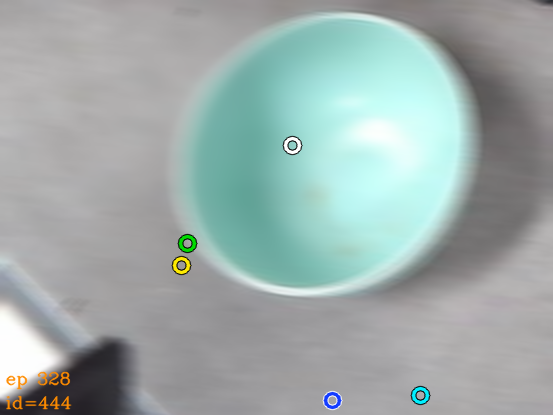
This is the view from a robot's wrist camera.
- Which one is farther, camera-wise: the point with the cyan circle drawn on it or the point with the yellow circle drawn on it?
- The point with the yellow circle drawn on it.
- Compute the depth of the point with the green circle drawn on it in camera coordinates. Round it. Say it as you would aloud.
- Forty centimetres.
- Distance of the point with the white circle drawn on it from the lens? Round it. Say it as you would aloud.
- Thirty-nine centimetres.
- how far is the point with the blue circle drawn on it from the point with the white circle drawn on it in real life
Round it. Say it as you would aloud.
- Twelve centimetres.
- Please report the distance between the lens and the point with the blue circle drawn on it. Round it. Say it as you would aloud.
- Thirty-five centimetres.
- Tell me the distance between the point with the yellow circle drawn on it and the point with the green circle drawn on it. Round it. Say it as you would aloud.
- One centimetre.
